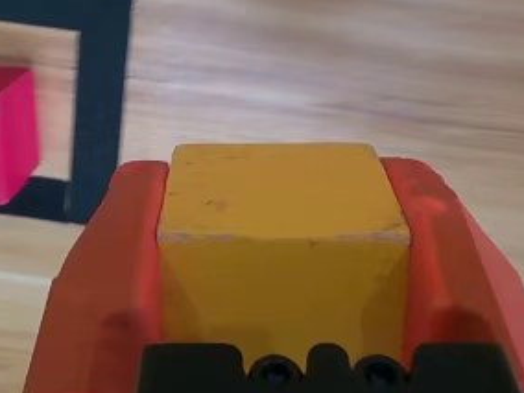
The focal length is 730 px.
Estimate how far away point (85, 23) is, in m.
0.271
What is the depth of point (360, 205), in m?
0.118
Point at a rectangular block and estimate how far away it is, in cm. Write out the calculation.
Location: (285, 237)
Edges: (161, 254), (406, 254)
Size in the image = 406 - 161 = 245 px
True size ≈ 3.8 cm
Distance from the camera = focal length · true size / size in the image = 730 · 3.8 / 245 = 11.3 cm
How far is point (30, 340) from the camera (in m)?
0.325
